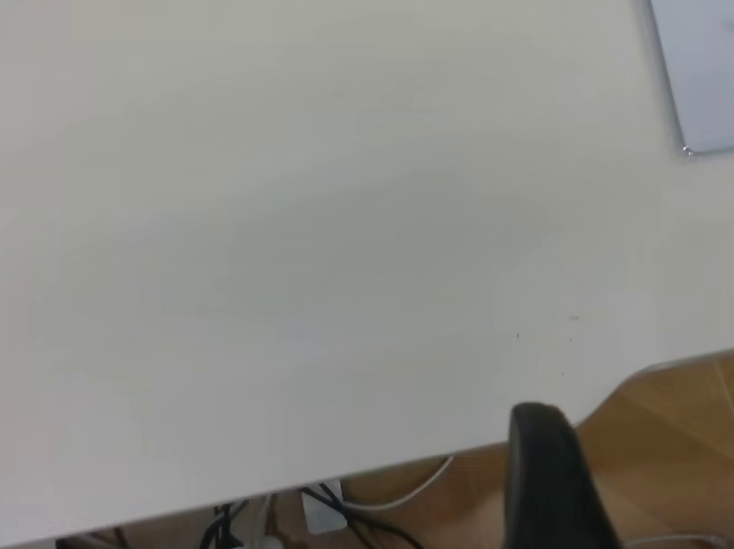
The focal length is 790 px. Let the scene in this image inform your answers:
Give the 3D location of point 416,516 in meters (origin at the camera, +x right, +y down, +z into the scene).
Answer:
(0.075, 0.369, 1.204)

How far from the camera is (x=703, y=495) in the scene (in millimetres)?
1187

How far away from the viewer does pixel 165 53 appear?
1.790 feet

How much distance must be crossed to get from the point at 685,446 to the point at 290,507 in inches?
24.12

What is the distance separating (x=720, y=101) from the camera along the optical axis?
48.8 cm

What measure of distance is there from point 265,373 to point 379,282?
8.8 centimetres

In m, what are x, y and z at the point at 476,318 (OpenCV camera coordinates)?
(0.065, 0.027, 0.468)

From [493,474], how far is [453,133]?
82.4 cm

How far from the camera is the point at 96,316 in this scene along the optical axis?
496 mm

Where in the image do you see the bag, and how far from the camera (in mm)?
[721, 52], 497 mm

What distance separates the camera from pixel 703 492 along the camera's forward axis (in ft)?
3.896

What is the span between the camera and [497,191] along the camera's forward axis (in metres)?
0.490

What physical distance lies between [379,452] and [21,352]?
0.758ft

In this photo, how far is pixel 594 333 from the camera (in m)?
0.457

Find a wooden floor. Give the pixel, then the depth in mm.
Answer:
(695,411), 1220 mm

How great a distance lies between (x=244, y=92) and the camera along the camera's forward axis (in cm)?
53.0
